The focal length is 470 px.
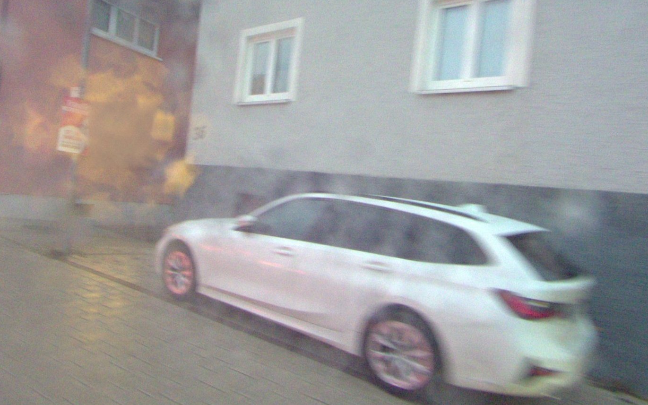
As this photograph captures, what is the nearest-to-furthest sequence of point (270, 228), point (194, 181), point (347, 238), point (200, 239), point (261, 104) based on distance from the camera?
point (347, 238), point (270, 228), point (200, 239), point (261, 104), point (194, 181)

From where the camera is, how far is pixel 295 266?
4.22m

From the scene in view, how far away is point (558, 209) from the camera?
5.00m

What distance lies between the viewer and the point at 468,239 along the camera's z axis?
11.9 ft

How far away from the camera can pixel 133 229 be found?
13.5 meters

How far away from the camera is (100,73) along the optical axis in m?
12.4

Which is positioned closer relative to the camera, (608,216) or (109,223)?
(608,216)

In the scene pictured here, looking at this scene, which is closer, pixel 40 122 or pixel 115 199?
pixel 40 122

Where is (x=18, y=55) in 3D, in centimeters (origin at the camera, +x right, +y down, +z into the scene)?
(-727, -336, 1053)

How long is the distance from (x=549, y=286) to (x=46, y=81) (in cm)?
1210

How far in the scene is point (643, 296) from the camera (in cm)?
456

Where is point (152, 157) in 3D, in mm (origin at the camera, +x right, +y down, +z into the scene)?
(-5380, -1349, 14219)

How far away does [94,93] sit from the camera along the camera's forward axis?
1228 cm

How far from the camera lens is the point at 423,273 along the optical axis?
11.8 feet

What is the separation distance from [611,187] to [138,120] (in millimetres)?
12566

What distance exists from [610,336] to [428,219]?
236cm

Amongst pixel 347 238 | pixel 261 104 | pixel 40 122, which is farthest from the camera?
pixel 40 122

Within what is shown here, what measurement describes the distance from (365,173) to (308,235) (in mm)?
2417

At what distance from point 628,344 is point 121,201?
12.5m

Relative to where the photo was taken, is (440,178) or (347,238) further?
(440,178)

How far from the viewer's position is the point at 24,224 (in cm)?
1086

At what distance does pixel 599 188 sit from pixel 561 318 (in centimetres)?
203

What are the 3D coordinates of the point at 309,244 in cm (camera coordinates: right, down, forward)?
(-13, 37, 420)
